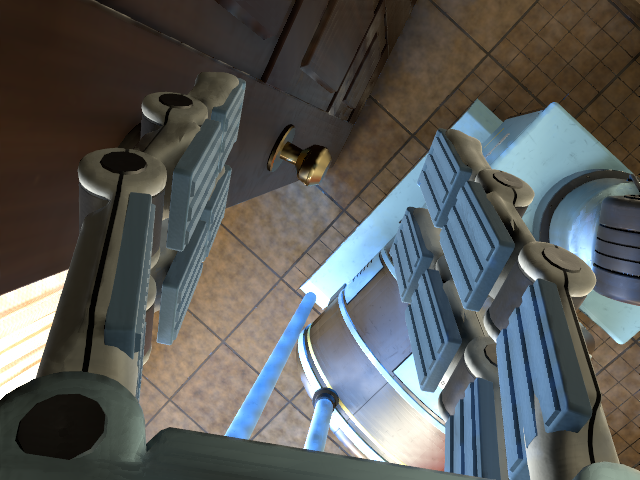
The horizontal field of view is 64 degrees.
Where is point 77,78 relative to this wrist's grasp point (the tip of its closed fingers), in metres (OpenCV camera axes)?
(-0.101, -0.056, 0.064)

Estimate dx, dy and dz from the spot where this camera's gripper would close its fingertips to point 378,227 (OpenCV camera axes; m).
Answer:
(0.158, -0.023, 1.256)

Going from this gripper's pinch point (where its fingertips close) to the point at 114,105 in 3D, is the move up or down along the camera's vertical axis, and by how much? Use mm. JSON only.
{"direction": "up", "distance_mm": 54}

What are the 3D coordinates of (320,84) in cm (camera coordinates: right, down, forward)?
(0.1, -22.4, 74.1)

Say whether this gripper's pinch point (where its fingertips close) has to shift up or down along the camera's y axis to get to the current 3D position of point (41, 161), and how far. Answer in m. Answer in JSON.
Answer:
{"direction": "up", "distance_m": 0.023}

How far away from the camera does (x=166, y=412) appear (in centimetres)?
178.2

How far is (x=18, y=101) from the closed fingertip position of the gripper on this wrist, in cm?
12.4

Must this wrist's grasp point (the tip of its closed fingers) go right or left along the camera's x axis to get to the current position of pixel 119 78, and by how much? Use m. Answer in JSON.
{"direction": "left", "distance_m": 0.095}

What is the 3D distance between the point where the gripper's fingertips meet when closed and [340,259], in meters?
1.288

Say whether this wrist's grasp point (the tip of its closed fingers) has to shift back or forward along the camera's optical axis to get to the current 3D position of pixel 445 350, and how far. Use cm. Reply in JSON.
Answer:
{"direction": "back", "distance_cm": 2.7}

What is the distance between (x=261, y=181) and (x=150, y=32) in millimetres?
416

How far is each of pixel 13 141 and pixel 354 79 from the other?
0.897m

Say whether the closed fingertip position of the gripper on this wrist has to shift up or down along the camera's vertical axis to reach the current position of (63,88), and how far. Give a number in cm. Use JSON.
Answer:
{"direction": "up", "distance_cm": 5.0}

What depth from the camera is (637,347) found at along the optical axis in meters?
1.519

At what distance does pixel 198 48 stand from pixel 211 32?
1.5 cm

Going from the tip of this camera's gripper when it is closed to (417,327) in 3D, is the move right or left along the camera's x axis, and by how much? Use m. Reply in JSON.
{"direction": "right", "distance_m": 0.025}

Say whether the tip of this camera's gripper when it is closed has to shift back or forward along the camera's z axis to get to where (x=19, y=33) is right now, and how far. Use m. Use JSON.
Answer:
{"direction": "forward", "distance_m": 0.024}

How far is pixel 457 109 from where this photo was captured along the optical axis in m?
1.469

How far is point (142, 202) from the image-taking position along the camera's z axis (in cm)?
8.5

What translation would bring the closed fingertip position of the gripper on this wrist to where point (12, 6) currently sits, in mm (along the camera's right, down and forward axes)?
(-99, -64, 16)
